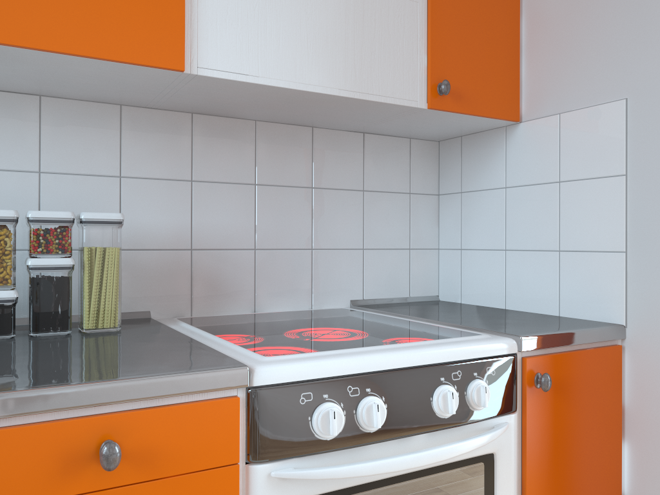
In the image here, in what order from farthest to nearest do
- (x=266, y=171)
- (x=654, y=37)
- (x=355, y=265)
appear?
1. (x=355, y=265)
2. (x=266, y=171)
3. (x=654, y=37)

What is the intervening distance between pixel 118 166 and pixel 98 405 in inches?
31.7

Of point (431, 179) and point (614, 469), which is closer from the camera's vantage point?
point (614, 469)

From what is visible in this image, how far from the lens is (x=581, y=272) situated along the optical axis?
149cm

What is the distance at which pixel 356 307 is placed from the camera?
1763 mm

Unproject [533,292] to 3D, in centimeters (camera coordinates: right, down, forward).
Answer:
(63, 15, 162)

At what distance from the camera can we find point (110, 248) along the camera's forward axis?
1249 millimetres

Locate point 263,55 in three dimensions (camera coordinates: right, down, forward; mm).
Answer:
(-111, -414, 1275)

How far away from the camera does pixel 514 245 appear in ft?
5.51

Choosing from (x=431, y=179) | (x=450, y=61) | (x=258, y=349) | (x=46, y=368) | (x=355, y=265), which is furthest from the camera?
(x=431, y=179)

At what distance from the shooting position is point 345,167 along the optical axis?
5.87 feet

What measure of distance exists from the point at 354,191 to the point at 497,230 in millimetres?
452

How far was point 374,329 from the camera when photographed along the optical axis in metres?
1.30

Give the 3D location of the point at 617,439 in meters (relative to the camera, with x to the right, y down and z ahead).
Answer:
(0.73, 0.48, 1.37)

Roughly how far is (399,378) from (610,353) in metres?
0.63

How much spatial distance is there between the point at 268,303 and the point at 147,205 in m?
0.44

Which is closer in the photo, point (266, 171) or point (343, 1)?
point (343, 1)

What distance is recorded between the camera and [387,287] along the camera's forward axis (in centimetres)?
187

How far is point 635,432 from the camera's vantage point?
1.36 m

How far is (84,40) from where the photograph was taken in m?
1.08

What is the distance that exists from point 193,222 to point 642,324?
115 cm

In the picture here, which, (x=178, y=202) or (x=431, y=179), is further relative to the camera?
(x=431, y=179)

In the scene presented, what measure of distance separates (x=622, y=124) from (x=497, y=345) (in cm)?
66
